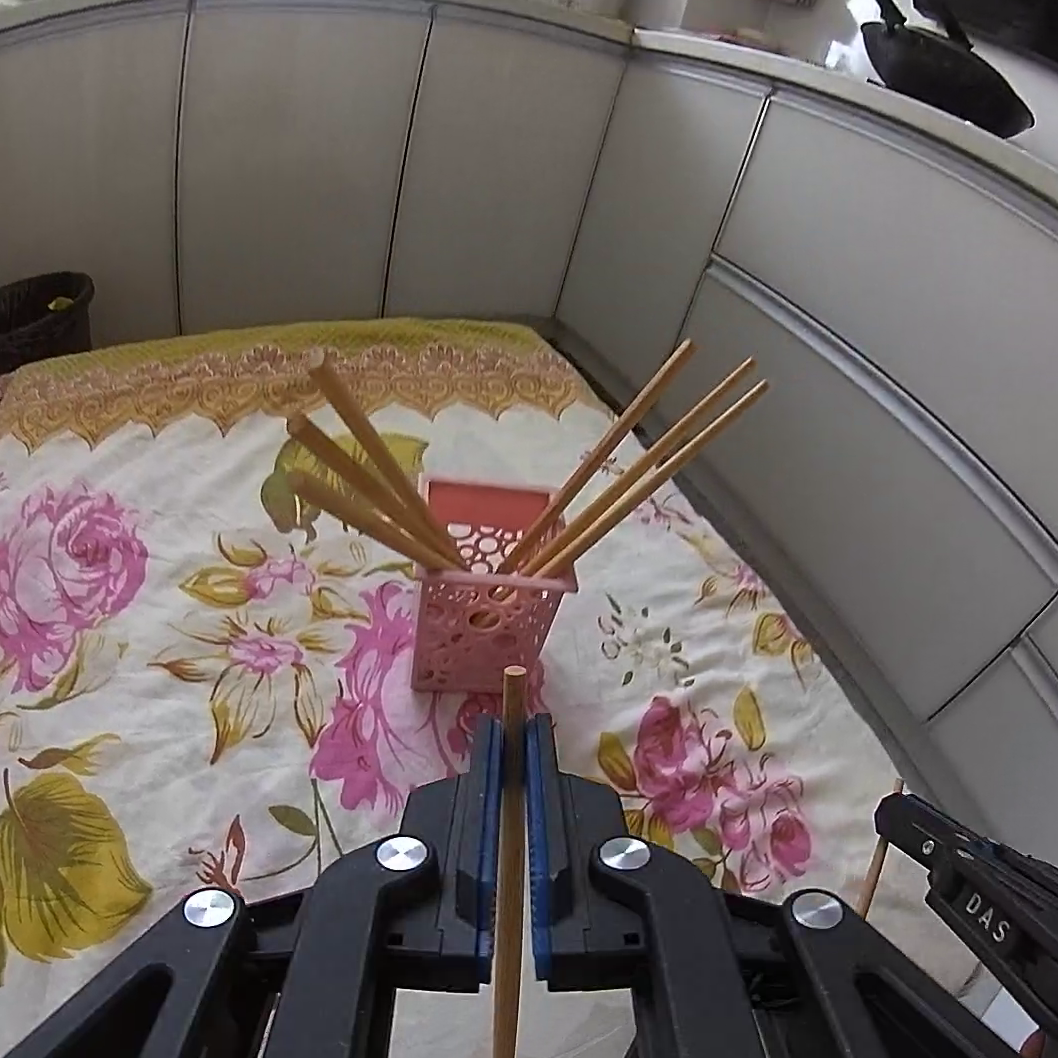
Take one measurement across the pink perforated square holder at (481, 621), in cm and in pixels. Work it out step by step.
Real size ≈ 11.6 cm
Opposite edges: (491, 691), (502, 486)
Apparent size = √((502 − 491)² + (691 − 486)²) = 205 px
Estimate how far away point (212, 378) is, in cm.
49.1
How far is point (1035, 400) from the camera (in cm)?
49.4
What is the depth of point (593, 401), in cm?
60.9
